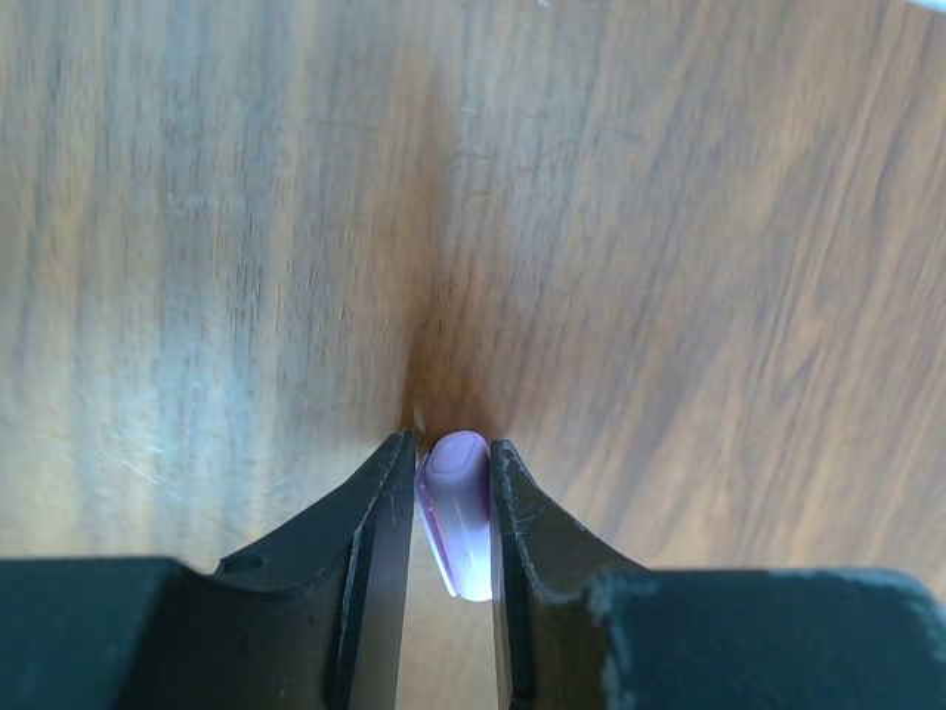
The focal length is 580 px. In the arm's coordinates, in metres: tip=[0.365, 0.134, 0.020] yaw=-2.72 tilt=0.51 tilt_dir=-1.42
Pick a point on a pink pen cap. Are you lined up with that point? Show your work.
Pink pen cap: pixel (451, 484)
Where the gripper would land: (450, 455)
Error right in the image ≈ 0.000 m
Error up in the image ≈ -0.001 m
Image right, in the arm's axes = (cos(yaw), sin(yaw)) = (cos(-2.72), sin(-2.72)) = (-0.912, -0.409)
Image up, in the arm's axes = (-sin(yaw), cos(yaw)) = (0.409, -0.912)
Move = error right × image right + error up × image up = 0.000 × (-0.912, -0.409) + (-0.001) × (0.409, -0.912) = (0.000, 0.001) m
Goal = tip + move = (0.365, 0.134) + (0.000, 0.001) = (0.365, 0.135) m
Length of the move = √(0.000² + 0.001²) = 0.001 m
Lined up (within 0.02 m)? 0.001 < 0.02, so yes
